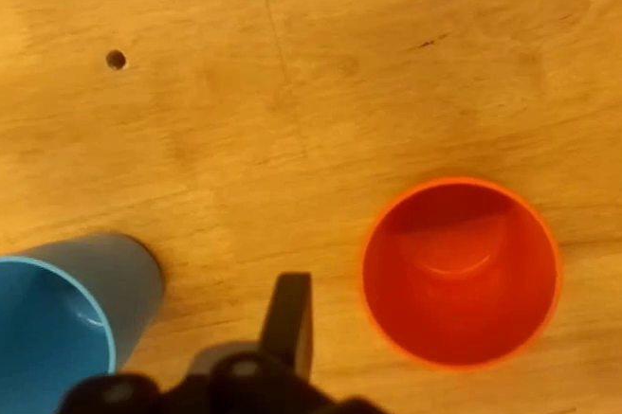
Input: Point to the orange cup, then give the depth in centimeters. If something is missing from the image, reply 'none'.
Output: (460, 279), 34.9 cm
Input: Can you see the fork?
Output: nope
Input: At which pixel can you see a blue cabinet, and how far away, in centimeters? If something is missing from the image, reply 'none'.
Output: none
